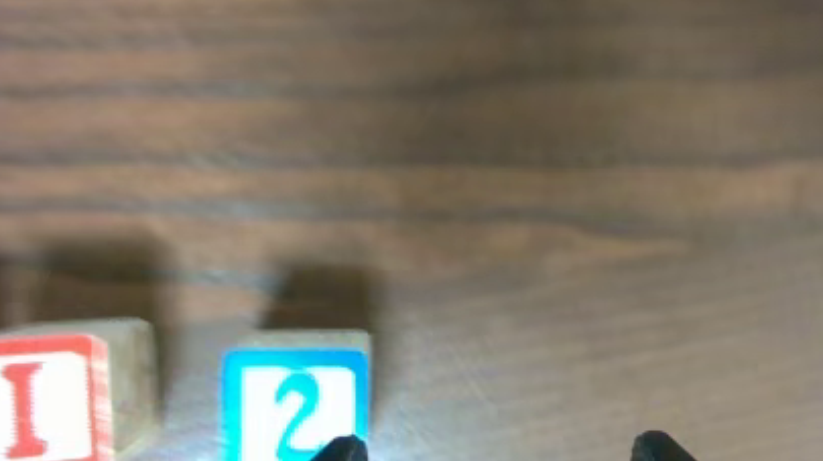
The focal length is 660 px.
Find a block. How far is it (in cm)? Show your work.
Location: (297, 374)
Opposite edges: (224, 406), (368, 406)
Size in pixels = 368 - 224 = 144 px
Actual size ≈ 3.0 cm
Depth = focal length × actual size / size in pixels = 660 × 3.0 / 144 = 13.8 cm
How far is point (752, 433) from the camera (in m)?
0.189
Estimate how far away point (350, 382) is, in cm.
14.2
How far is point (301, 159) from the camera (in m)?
0.170
